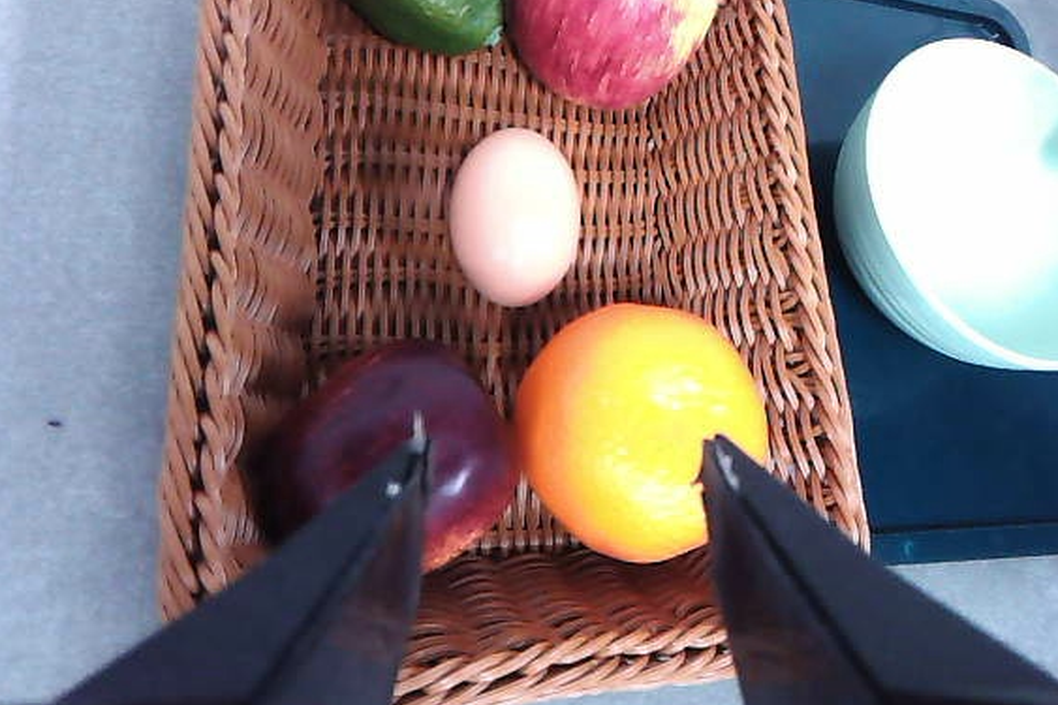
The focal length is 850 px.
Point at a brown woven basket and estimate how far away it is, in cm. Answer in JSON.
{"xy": [333, 132], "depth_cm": 29.8}
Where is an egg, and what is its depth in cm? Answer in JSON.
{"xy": [517, 202], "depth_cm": 27.1}
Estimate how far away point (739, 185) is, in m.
0.31
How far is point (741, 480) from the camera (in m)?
0.11
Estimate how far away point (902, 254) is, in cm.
31.0
